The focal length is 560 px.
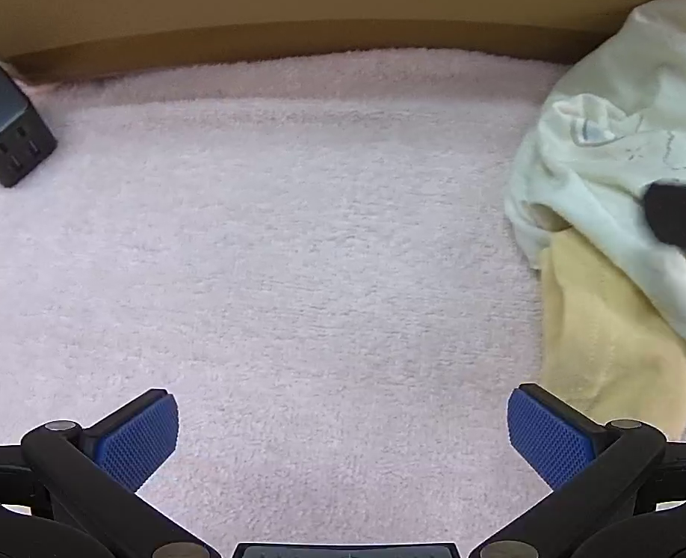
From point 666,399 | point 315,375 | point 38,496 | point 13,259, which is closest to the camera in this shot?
point 38,496

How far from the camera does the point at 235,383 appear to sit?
21.3 cm

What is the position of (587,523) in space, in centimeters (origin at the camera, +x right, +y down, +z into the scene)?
(3.4, 3.4, 6.7)

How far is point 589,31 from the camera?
0.24 m

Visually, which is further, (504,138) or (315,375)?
(504,138)

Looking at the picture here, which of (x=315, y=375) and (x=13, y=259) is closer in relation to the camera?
(x=315, y=375)

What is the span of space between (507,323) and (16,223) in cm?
24.5

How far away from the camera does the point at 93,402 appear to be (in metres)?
0.21

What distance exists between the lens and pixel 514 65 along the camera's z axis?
0.27 metres

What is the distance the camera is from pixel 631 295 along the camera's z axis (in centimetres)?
16.8

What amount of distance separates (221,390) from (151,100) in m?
0.17

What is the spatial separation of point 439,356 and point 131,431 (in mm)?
129

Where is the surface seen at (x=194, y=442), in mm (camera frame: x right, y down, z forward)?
(-57, 63, 203)

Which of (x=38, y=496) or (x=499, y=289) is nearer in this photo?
(x=38, y=496)

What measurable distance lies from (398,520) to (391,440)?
30 millimetres

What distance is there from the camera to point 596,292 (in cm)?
17.1

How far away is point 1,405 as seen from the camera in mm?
214

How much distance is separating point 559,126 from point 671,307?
0.09m

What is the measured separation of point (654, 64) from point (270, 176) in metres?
0.19

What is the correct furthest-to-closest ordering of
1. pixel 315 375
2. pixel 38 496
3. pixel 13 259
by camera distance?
pixel 13 259 > pixel 315 375 > pixel 38 496

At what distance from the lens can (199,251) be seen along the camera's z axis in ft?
0.79

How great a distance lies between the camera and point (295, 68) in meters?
0.28

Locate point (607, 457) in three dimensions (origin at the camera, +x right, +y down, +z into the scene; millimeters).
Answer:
(45, 30, 83)
